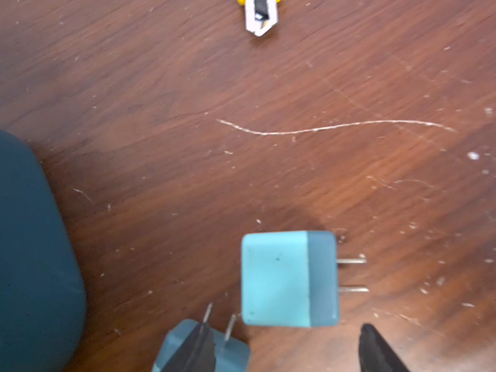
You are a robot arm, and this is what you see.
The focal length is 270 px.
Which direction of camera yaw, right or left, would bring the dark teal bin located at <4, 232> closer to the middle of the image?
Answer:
left
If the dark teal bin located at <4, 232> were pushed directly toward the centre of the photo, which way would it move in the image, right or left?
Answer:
right
